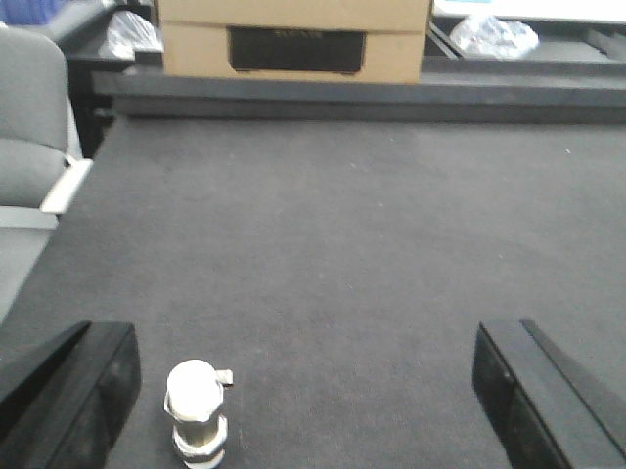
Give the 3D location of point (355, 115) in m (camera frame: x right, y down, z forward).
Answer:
(0.100, -0.186, 0.916)

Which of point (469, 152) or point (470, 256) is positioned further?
point (469, 152)

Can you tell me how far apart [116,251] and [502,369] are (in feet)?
1.808

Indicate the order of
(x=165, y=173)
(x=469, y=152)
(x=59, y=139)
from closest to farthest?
(x=165, y=173) → (x=469, y=152) → (x=59, y=139)

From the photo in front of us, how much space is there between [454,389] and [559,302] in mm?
193

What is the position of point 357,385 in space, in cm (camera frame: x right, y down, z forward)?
(5.0, 15.7, 44.1)

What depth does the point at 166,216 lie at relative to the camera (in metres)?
0.640

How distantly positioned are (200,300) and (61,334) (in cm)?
42.3

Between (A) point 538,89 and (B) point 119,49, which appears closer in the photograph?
(A) point 538,89

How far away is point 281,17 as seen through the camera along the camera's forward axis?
32.32 inches

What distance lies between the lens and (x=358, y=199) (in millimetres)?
697

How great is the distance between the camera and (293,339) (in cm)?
48.0

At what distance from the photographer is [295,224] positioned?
64.0 cm

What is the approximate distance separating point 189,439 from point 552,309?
1.345ft

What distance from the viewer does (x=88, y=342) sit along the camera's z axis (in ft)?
0.329

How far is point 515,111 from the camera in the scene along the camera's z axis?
94.9cm

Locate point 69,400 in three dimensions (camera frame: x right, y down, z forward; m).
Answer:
(-0.040, 0.033, 0.084)

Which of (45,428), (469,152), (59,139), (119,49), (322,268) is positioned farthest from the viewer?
(119,49)

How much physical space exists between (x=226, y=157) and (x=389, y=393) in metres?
0.470

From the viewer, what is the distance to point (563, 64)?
1143 mm

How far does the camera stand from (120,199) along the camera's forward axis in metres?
0.667

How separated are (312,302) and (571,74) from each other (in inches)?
38.11

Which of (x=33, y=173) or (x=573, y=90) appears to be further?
(x=33, y=173)
